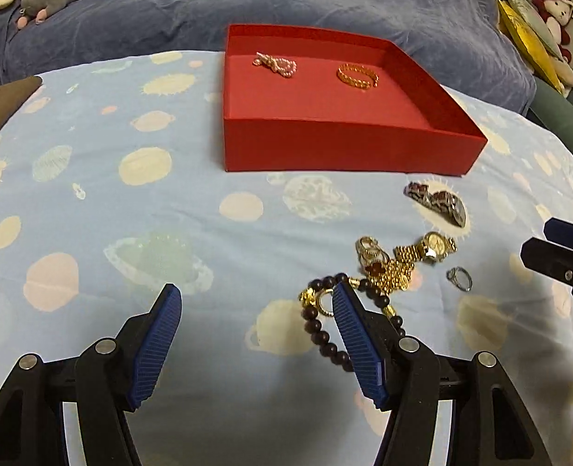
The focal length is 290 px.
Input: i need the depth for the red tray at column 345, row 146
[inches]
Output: About 8.1in
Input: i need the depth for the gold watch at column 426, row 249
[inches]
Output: About 7.3in
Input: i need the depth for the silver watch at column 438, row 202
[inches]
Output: About 8.5in
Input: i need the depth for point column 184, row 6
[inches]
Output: About 22.7in
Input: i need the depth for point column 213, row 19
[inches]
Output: About 23.7in
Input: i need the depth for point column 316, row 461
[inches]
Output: About 4.4in
